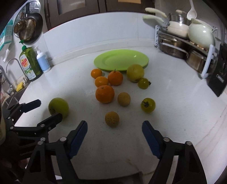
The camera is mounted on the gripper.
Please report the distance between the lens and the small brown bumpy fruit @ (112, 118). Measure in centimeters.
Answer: 14.5 centimeters
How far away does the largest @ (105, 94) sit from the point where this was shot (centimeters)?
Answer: 17.7 centimeters
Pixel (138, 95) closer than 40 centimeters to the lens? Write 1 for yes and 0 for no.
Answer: 1
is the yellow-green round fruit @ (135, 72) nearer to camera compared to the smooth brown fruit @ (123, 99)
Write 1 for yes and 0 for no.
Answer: 0
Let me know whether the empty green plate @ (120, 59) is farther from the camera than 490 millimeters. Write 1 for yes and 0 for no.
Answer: 0
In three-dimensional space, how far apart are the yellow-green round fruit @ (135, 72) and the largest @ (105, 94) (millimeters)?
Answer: 96 millimeters
